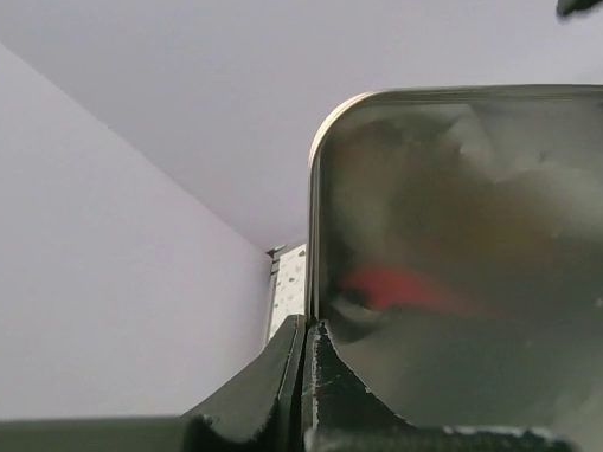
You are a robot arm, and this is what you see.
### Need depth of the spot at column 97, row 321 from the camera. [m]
About 0.65 m

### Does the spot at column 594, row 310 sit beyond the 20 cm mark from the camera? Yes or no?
No

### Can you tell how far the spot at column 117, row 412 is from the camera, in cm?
About 62 cm

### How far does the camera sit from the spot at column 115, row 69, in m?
About 0.74 m

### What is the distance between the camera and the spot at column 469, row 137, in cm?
About 12 cm

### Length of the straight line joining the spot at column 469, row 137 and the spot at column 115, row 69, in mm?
About 727 mm

